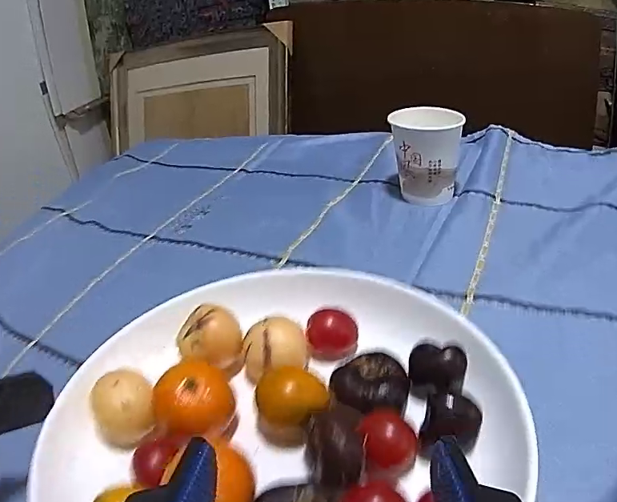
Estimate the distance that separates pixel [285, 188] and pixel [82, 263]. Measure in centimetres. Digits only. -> 23.2
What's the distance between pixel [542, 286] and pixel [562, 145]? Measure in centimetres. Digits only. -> 98.8
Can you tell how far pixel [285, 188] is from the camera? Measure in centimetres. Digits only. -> 54.6
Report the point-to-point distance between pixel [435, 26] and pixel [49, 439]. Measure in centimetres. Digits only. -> 125.7
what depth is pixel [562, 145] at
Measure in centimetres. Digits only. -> 115.2
